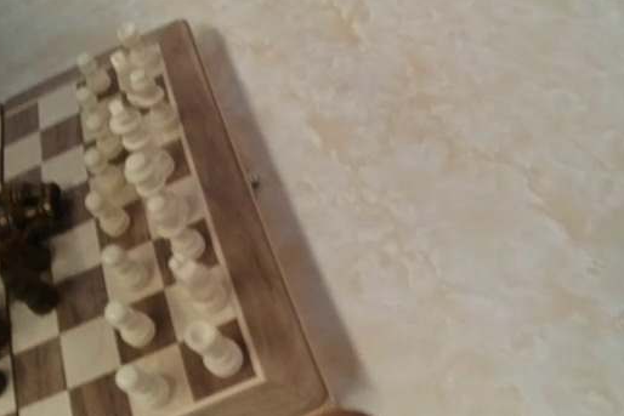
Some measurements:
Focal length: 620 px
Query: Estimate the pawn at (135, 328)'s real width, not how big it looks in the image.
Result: Approximately 13 mm
